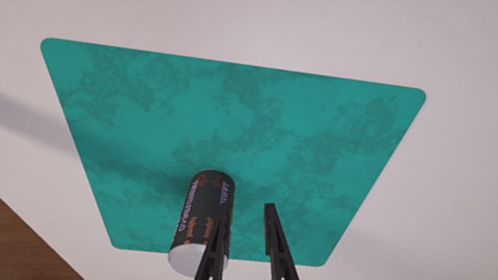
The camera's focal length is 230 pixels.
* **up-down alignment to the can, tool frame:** 11.7 cm down
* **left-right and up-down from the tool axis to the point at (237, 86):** 1.3 cm to the left and 0.9 cm up
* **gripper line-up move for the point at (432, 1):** 16.8 cm to the right and 9.2 cm up
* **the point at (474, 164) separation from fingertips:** 37.2 cm
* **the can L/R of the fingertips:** Left
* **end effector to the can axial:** 9.2 cm
